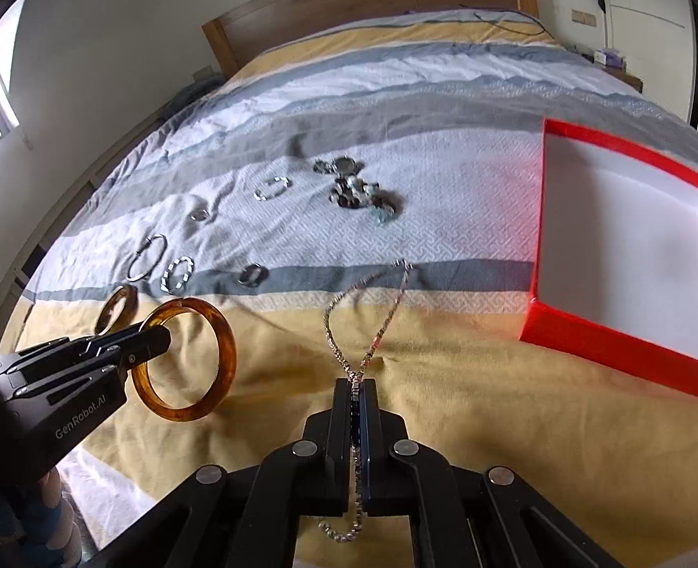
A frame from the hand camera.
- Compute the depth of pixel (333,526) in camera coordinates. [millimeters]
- 110 mm or so.
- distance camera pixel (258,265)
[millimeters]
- Roughly 237 mm from the viewpoint.
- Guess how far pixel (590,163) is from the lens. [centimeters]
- Estimated at 20.0 cm.
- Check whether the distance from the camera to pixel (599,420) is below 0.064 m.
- no
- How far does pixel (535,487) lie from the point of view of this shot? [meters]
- Somewhere near 0.094 m.
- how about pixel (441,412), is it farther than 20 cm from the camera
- no
